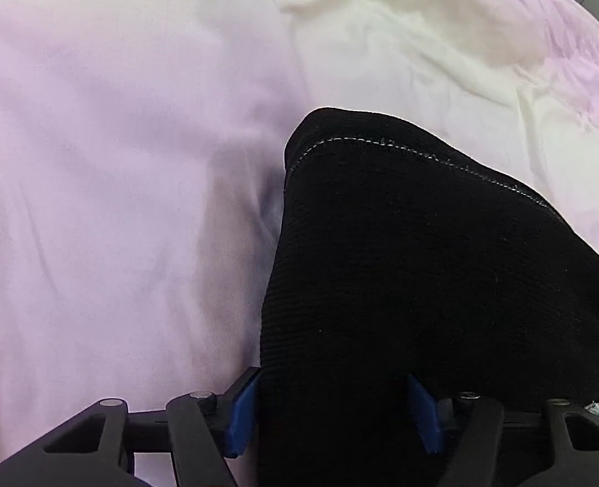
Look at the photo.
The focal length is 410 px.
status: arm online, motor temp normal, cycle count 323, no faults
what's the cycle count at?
323 cycles
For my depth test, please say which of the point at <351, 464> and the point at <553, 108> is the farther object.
The point at <553, 108>
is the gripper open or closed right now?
the gripper is open.
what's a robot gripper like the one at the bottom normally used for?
grabbing and holding things
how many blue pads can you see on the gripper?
there are two blue pads.
